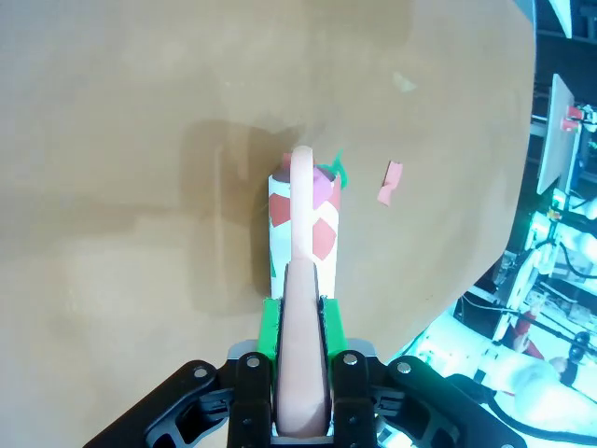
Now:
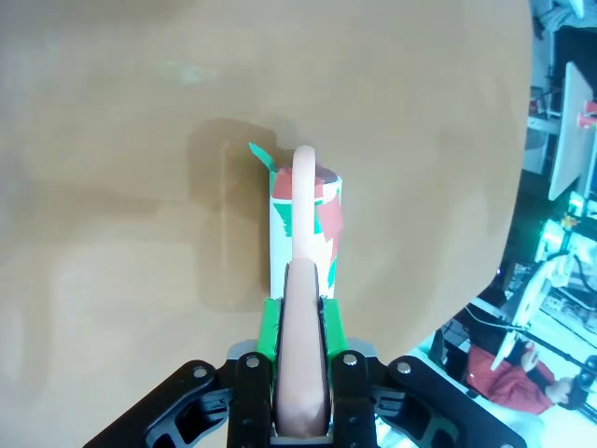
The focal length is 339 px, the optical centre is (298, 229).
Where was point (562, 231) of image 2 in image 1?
[548, 221]
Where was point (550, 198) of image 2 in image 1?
[538, 192]
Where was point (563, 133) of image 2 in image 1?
[549, 135]
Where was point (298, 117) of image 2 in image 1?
[439, 117]
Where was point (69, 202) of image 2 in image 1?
[353, 148]
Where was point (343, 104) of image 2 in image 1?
[455, 111]
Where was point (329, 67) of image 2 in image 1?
[451, 89]
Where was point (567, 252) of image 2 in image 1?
[554, 240]
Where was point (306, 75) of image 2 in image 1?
[444, 92]
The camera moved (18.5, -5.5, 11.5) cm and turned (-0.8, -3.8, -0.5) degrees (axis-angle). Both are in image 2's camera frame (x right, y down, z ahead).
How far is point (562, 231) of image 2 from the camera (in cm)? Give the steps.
Match in image 1: (548, 221)
Lens distortion: too large to triangulate
Estimated depth ≈ 121.3 cm
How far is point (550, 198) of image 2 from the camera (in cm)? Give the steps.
Match in image 1: (538, 192)
Lens distortion: too large to triangulate
Estimated depth ≈ 113.4 cm
